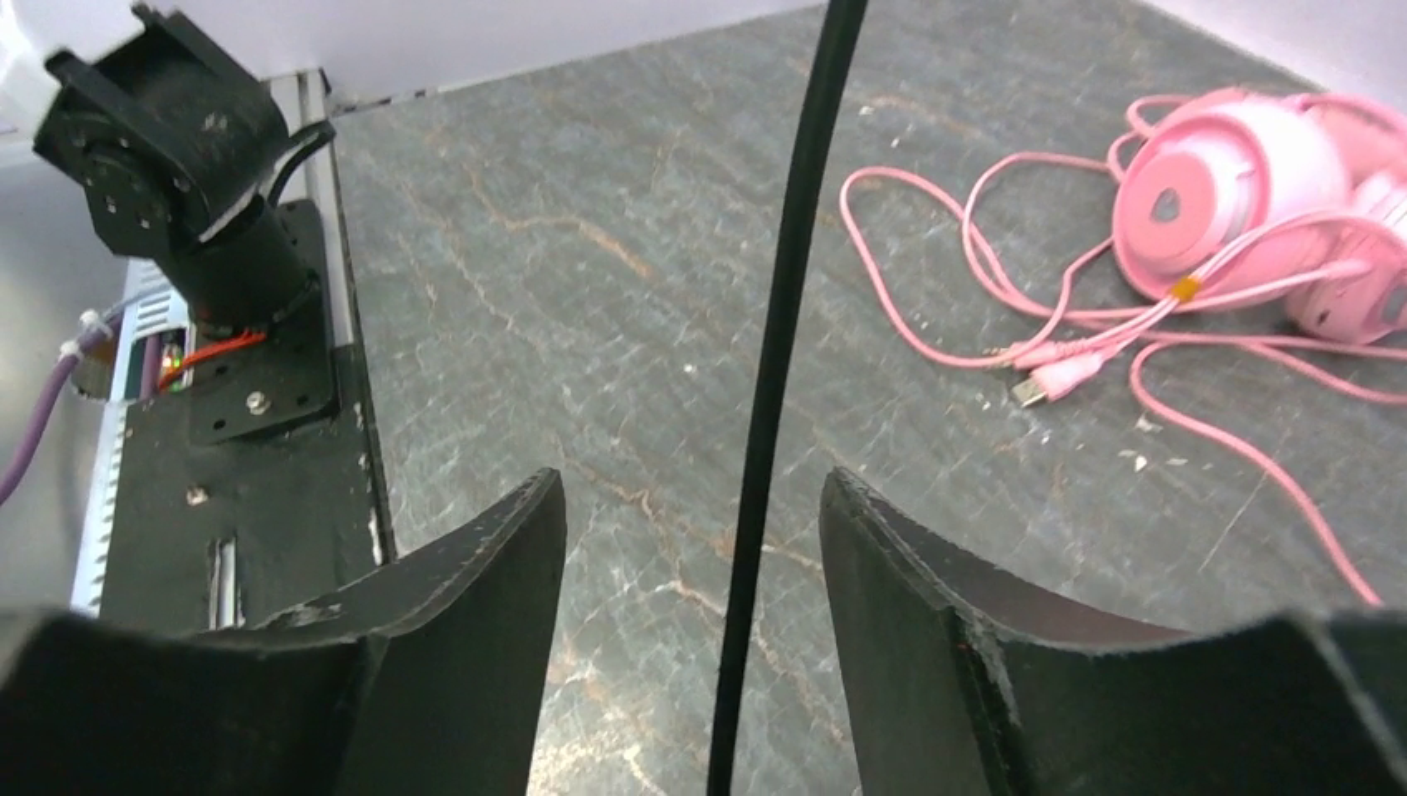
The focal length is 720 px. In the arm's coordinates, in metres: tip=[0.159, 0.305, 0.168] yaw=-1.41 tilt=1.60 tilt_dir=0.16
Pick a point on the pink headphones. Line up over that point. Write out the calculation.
Pink headphones: pixel (1263, 186)
Going straight down, the gripper lands at: (706, 720)
Gap right in the picture ~ 0.255 m
Gap up in the picture ~ 0.201 m
Picture right, in the arm's axes = (cos(yaw), sin(yaw)) = (cos(-1.41), sin(-1.41)) = (0.160, -0.987)
Picture up, in the arm's axes = (-sin(yaw), cos(yaw)) = (0.987, 0.160)
Move = gap right * picture right + gap up * picture up = 0.255 * (0.160, -0.987) + 0.201 * (0.987, 0.160) = (0.239, -0.220) m
New position = tip + move = (0.159, 0.305) + (0.239, -0.220) = (0.398, 0.085) m
Length of the move = sqrt(0.239**2 + (-0.220)**2) = 0.325 m
Lined up already (within 0.02 m)? 0.325 >= 0.02, so no
